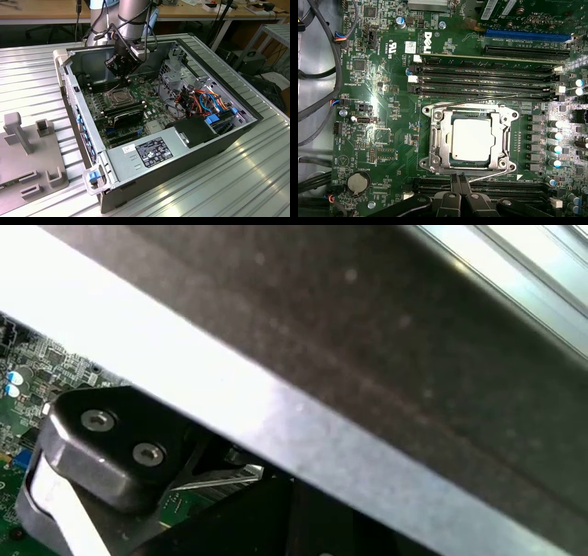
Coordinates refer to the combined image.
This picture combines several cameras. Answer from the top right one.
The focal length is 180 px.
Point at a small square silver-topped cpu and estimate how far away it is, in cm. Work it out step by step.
Location: (472, 137)
Edge pixels: (452, 139), (494, 140)
Size in the image = √((494 - 452)² + (140 - 139)²) = 42 px
Physical size ≈ 4.4 cm
Depth = focal length × physical size / size in the image = 180 × 4.4 / 42 = 18.9 cm
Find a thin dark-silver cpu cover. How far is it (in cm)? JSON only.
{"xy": [434, 151], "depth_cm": 18.6}
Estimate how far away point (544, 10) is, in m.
0.147
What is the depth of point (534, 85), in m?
0.192
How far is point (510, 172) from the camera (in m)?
0.192
